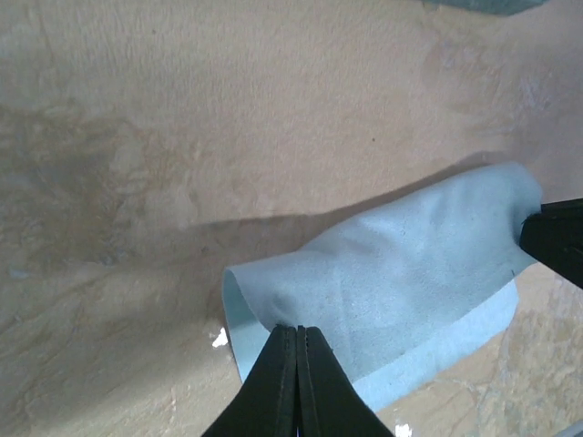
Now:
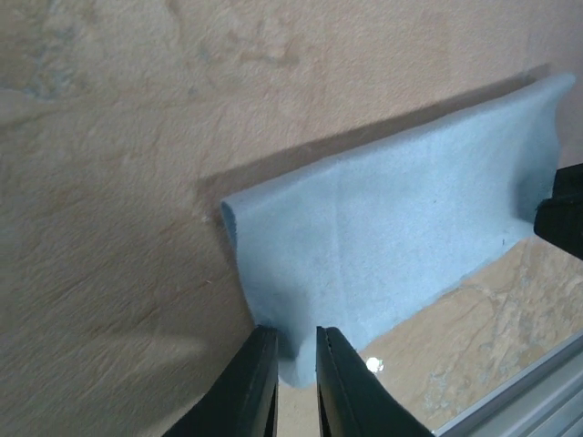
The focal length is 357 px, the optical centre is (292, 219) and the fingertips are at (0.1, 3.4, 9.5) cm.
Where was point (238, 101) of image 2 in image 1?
[237, 251]
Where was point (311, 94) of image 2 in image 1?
[293, 239]
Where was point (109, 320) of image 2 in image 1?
[138, 412]
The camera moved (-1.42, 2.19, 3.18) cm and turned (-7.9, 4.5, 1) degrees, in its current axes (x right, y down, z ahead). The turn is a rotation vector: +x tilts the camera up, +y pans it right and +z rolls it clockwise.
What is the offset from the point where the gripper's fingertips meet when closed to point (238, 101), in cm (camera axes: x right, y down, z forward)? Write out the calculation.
In image 1: (237, 251)
Lens distortion: small
Corrected for the turn = (237, 251) rotated by (7.9, -4.5, -1) degrees = (208, 203)
Parallax in y = 203 − 101 = 102 px
Pixels from centre = 203 − 219 = -16 px
Depth = (focal length × move down − pixels from centre × move ahead) ÷ parallax = (357 × 2.19 − (-16) × 3.18) ÷ 102 = (781.83 − (-50.88)) ÷ 102 = 832.71 ÷ 102 = 8.2 cm
Right of the camera = (x − centre x) × depth ÷ focal length = (238 − 292) × 8.2 ÷ 357 = -1.2 cm
Down from the camera = (y − centre y) × depth ÷ focal length = (101 − 219) × 8.2 ÷ 357 = -2.7 cm
Offset = (right, down, depth) − fingertips = (-1.2, -2.7, 8.2) − (0.1, 3.4, 9.5) = (-1.3, -6.1, -1.3) cm
Between the fingers? no
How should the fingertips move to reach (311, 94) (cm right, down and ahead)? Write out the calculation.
In image 1: (293, 239)
Lens distortion: small
Corrected for the turn = (293, 239) rotated by (7.9, -4.5, -1) degrees = (265, 190)
Parallax in y = 190 − 94 = 96 px
Pixels from centre = 190 − 219 = -29 px
Depth = (focal length × move down − pixels from centre × move ahead) ÷ parallax = (357 × 2.19 − (-29) × 3.18) ÷ 96 = (781.83 − (-92.22)) ÷ 96 = 874.05 ÷ 96 = 9.1 cm
Right of the camera = (x − centre x) × depth ÷ focal length = (311 − 292) × 9.1 ÷ 357 = 0.5 cm
Down from the camera = (y − centre y) × depth ÷ focal length = (94 − 219) × 9.1 ÷ 357 = -3.2 cm
Offset = (right, down, depth) − fingertips = (0.5, -3.2, 9.1) − (0.1, 3.4, 9.5) = (0.4, -6.6, -0.4) cm
Between the fingers? no
